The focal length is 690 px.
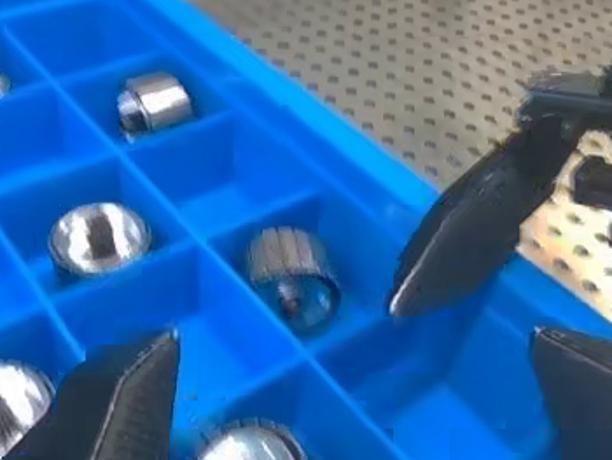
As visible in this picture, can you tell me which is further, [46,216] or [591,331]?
[46,216]

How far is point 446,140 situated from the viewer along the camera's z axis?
375mm

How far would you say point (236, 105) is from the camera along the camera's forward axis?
27.0cm

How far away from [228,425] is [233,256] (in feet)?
0.217

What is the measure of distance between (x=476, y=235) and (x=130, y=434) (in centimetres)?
13.2

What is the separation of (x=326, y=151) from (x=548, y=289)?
87 mm

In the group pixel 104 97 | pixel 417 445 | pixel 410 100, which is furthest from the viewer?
pixel 410 100

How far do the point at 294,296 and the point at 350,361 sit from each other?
0.095 feet

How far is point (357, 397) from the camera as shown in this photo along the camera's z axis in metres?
0.221

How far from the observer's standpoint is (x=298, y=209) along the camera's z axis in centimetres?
24.1

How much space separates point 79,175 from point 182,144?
0.042 m

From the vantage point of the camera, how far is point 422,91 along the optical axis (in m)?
0.414

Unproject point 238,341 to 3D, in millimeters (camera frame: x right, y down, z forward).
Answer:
(-22, 37, 220)

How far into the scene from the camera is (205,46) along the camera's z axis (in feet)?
0.901

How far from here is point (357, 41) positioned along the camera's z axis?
1.504ft

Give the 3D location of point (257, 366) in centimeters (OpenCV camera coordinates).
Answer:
(-1.5, 4.3, 21.4)

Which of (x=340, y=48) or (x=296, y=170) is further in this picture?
(x=340, y=48)

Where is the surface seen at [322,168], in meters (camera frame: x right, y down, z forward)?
(0.006, -0.021, 0.240)

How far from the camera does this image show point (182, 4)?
0.297m

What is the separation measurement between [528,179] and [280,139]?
0.095 metres

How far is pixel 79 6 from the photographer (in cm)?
31.3

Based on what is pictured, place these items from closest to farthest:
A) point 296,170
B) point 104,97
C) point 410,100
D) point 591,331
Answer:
point 591,331 < point 296,170 < point 104,97 < point 410,100

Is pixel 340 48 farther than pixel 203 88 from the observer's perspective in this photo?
Yes
